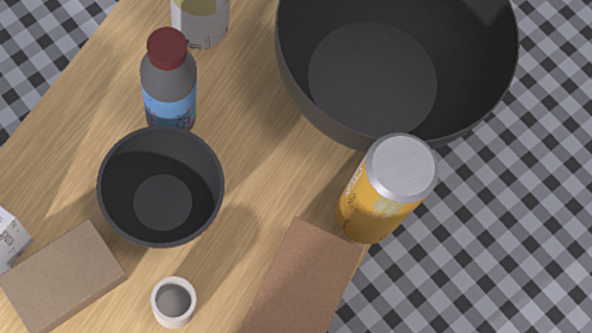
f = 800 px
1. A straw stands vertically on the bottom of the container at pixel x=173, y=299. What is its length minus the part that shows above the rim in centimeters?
3.4
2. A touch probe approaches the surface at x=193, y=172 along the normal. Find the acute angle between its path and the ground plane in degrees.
32
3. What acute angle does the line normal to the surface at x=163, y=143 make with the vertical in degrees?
68
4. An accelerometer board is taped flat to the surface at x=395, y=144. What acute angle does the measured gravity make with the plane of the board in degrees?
90
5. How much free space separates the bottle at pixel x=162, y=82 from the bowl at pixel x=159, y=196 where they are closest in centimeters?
0.8
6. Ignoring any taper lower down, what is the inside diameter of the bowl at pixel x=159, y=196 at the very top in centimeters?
9.6
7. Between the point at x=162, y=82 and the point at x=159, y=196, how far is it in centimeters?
12.2
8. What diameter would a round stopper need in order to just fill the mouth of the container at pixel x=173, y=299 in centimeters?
2.9
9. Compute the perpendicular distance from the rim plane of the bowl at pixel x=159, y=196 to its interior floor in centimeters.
5.0
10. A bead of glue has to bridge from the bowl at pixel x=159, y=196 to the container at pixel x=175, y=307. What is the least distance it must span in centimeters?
2.2
